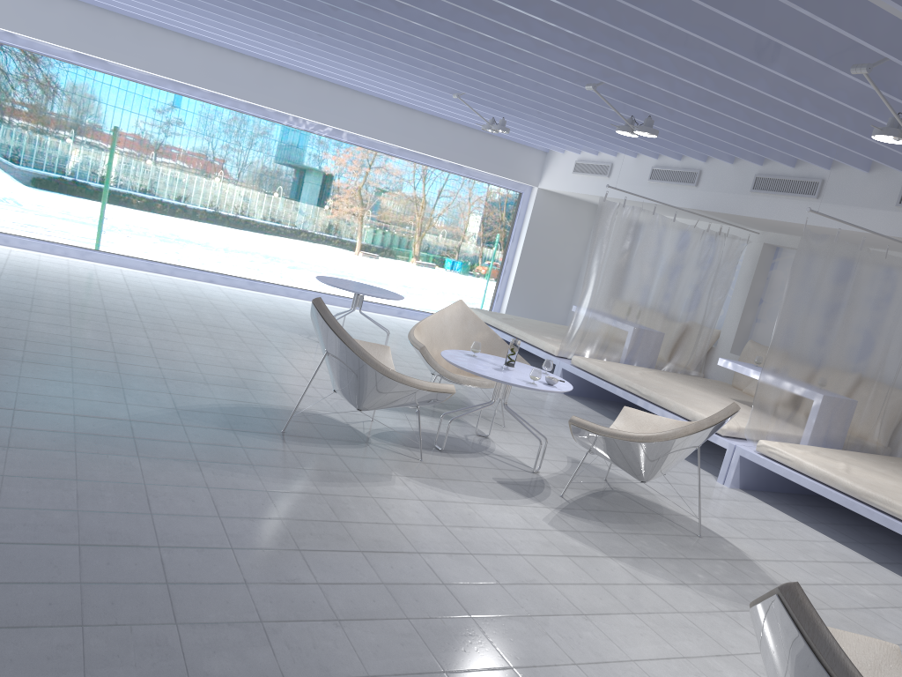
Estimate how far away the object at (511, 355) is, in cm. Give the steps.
Endpoints: (516, 338), (507, 369)
True size ~ 20.1 cm
Apparent size = sqrt((516 - 507)**2 + (369 - 338)**2) = 32 px
Focal length ~ 780 px
Depth = focal length * true size / apparent size = 780 * 20.1 / 32 = 489.9 cm
